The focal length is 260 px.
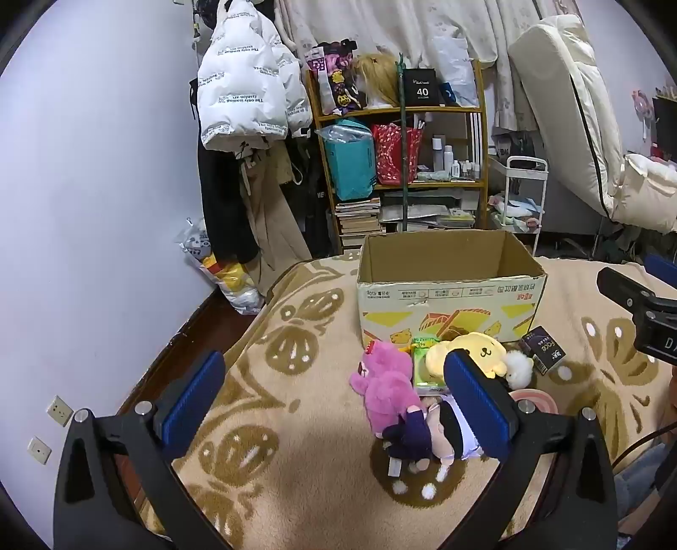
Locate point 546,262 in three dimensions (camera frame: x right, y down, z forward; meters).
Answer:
(0.483, -0.029, 0.448)

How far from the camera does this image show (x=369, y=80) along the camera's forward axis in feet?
2.724

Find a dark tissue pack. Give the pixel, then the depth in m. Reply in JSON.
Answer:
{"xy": [544, 349], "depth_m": 0.250}

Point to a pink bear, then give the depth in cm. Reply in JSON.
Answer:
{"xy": [387, 385], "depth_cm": 25.5}

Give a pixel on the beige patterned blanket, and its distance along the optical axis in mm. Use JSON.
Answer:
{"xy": [305, 487], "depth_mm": 205}

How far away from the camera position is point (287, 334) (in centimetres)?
41.8

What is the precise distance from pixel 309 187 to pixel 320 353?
3.080 feet

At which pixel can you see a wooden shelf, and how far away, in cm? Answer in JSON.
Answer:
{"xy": [444, 109], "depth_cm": 80.3}

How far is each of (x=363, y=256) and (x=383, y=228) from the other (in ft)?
2.684

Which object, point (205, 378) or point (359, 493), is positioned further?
point (359, 493)

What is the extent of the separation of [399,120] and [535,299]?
0.888m

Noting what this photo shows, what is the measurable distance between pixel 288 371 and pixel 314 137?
1070 mm

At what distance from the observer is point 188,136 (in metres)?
0.945

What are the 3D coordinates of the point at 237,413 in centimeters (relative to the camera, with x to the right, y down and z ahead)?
(-13.3, 18.9, 30.3)

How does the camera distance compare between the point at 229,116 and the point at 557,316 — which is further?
the point at 229,116

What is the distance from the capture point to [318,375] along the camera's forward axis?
34.0 centimetres

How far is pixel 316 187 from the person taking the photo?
3.766 feet

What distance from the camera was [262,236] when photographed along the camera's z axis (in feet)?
3.522

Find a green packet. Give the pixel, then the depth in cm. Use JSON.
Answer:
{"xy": [419, 377], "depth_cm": 26.6}

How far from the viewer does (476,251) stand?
38.6cm

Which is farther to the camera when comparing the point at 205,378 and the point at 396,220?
the point at 396,220

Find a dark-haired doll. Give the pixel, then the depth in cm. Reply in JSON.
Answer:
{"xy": [435, 430], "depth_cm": 20.4}

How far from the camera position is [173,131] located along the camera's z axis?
861 millimetres
